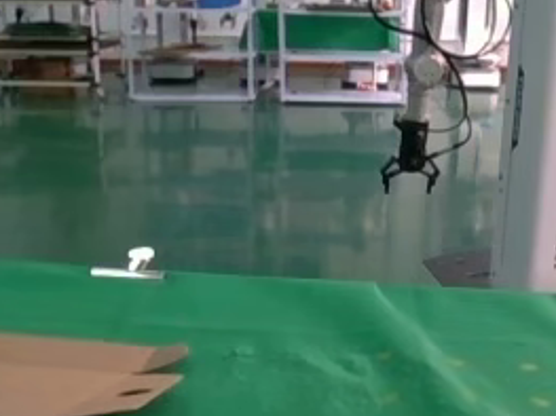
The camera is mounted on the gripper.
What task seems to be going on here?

Unclear; perhaps a robot handling tabletop items

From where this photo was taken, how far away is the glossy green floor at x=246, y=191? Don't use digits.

Three hundred seventy-four centimetres.

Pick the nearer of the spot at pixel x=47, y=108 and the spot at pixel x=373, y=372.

The spot at pixel x=373, y=372.

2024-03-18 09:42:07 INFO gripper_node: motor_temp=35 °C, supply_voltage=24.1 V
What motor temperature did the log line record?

The log line recorded a motor temperature of 35 °C.

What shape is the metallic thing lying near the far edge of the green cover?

It has a long, thin, straight base with a small rounded piece sticking up from it.

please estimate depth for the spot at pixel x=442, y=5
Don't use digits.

One hundred ninety-two centimetres.

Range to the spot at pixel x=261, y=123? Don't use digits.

Four hundred ninety-nine centimetres.

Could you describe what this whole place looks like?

It looks like an indoor workspace or lab with a shiny green floor and white shelving units along the back. A robot arm with a black gripper hangs down on the right. In the foreground, a green-covered surface holds some flat brown cardboard-like pieces and a silvery clip-like object.

